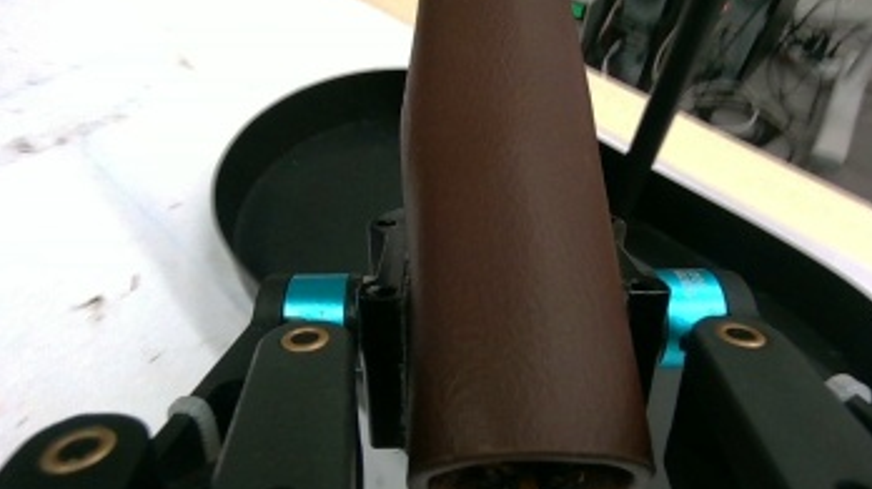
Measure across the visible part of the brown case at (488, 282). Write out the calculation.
Physical size ≈ 3.3 cm
Endpoints: (409, 284), (622, 281)
Size in pixels = sqrt((622 - 409)^2 + (284 - 281)^2) = 213 px
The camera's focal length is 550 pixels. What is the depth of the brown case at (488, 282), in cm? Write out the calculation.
Distance from the camera = focal length * physical size / size in pixels = 550 * 3.3 / 213 = 8.5 cm
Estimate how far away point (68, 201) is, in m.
0.252
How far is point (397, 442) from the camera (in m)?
0.099
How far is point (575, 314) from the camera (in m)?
0.078
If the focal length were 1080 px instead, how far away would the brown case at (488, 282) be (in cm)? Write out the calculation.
Distance from the camera = focal length * physical size / size in pixels = 1080 * 3.3 / 213 = 16.7 cm
